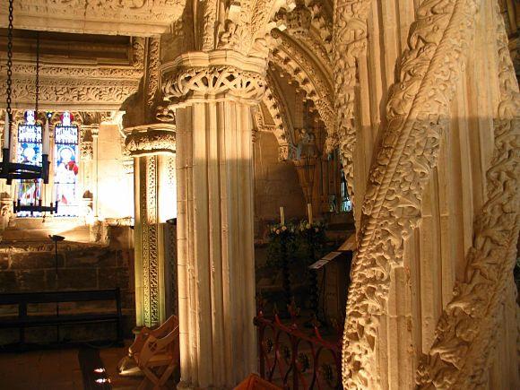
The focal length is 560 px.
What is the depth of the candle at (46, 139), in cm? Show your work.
Endpoints: (46, 119), (45, 155)
Real span ≈ 30.6 cm
Span in the image = √((46 - 45)² + (155 - 119)²) = 36 px
Depth = focal length · real span / span in the image = 560 · 30.6 / 36 = 476.0 cm
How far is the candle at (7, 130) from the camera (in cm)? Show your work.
Endpoints: (7, 112), (6, 148)
Real span ≈ 28.5 cm
Span in the image = √((7 - 6)² + (148 - 112)²) = 36 px
Depth = focal length · real span / span in the image = 560 · 28.5 / 36 = 443.3 cm
